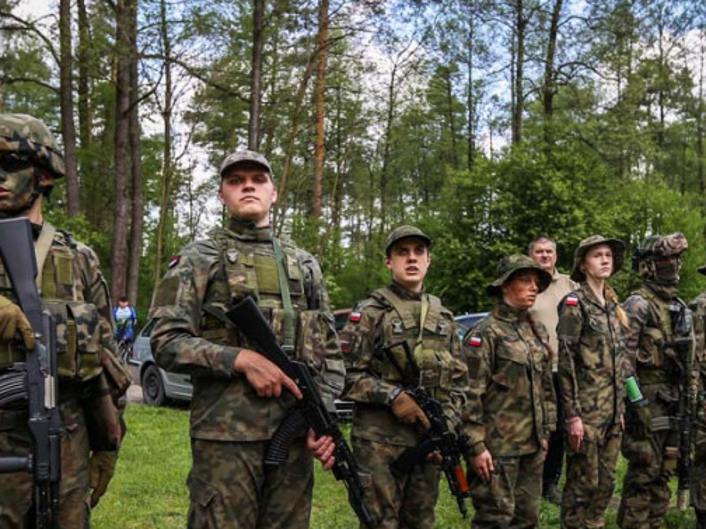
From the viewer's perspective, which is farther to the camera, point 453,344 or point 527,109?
point 527,109

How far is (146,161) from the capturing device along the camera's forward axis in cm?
2354

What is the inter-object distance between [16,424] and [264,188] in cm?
134

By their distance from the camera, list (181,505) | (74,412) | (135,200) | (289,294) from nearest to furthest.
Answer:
(74,412), (289,294), (181,505), (135,200)

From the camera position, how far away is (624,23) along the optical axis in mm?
18257

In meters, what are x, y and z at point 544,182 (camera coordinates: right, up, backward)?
(4.48, 1.87, -15.76)

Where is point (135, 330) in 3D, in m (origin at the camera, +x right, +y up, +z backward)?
(-5.45, -1.70, -16.59)

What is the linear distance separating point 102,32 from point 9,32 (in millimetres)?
2051

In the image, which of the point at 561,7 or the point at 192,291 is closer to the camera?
the point at 192,291

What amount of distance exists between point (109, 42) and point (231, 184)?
12.6m

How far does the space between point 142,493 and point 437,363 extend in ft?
11.9

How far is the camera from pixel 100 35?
14245mm

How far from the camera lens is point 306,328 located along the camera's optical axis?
281 cm

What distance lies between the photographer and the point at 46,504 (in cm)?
215

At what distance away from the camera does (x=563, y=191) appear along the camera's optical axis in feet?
50.7

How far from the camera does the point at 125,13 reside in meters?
14.3

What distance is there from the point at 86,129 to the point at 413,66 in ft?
34.4

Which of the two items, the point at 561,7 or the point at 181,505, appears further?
the point at 561,7

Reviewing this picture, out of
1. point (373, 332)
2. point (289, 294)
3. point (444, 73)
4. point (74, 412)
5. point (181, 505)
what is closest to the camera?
point (74, 412)

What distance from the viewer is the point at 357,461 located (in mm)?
3293

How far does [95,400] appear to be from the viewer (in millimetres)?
2417

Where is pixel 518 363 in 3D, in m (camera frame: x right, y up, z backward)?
(0.95, -0.57, -3.75)

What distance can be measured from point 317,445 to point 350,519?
112 inches
